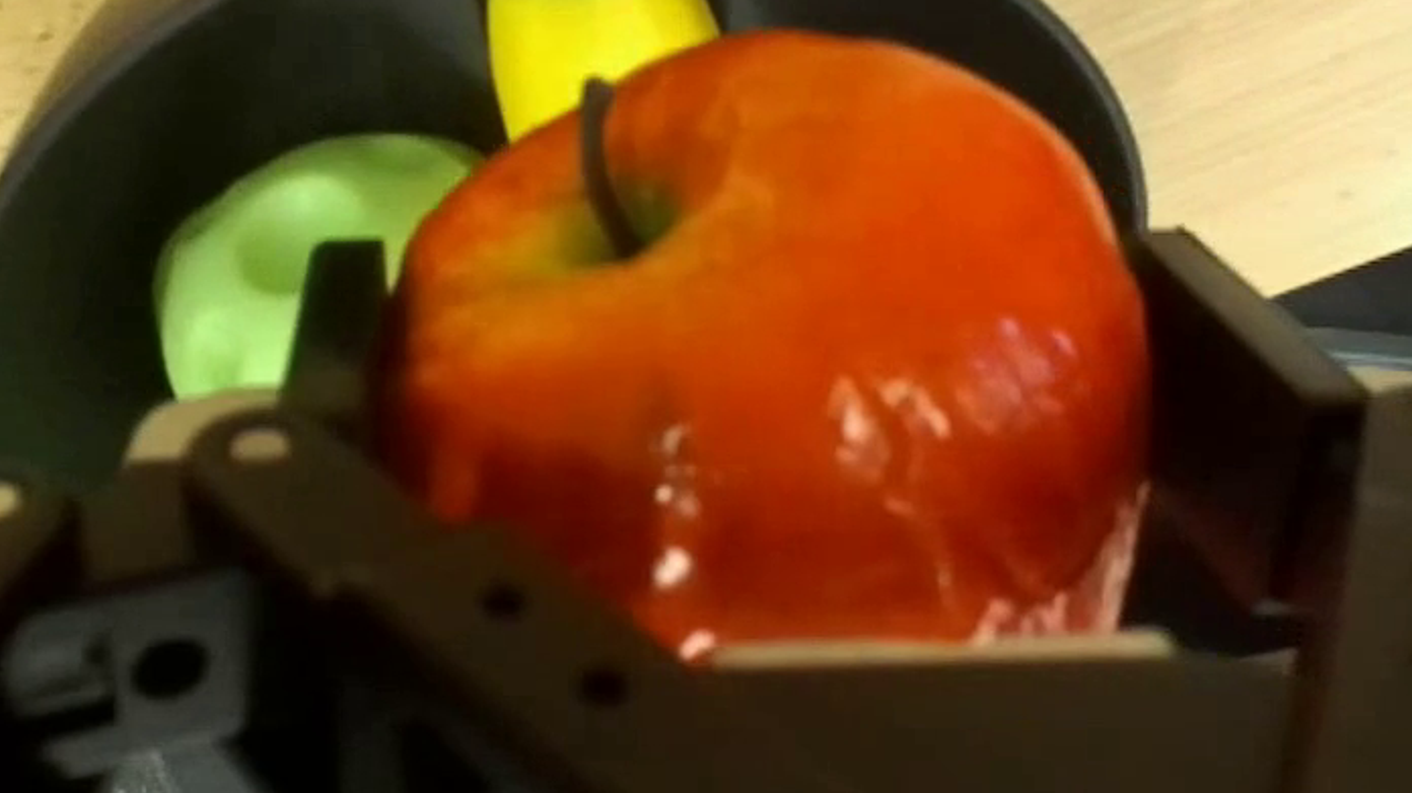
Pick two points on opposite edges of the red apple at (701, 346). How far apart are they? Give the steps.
Real size: about 7.1 cm
Edges: (392, 365), (1145, 319)
Size in pixels = sqrt((1145 - 392)^2 + (365 - 319)^2) = 754 px
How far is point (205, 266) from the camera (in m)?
0.23
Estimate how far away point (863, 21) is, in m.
0.23
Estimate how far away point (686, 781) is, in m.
0.08
